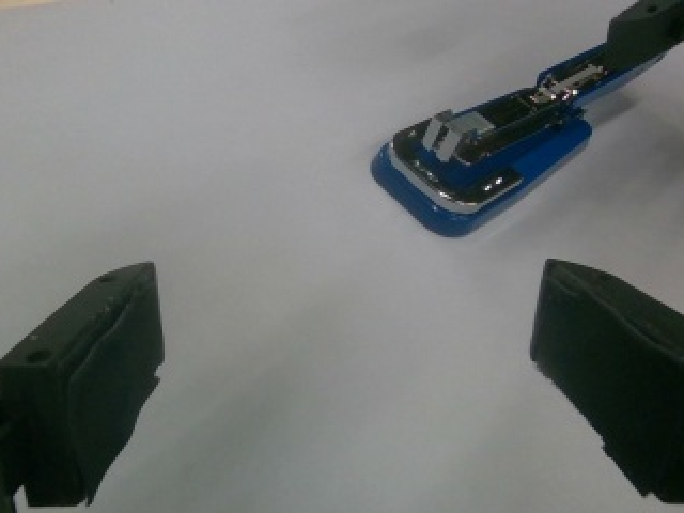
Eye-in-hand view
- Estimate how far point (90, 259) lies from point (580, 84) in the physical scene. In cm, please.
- ~25.5 centimetres
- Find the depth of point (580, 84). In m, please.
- ~0.256 metres
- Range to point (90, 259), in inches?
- ~6.6 inches
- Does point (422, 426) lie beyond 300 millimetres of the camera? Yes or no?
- No
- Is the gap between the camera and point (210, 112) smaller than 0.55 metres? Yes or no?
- Yes
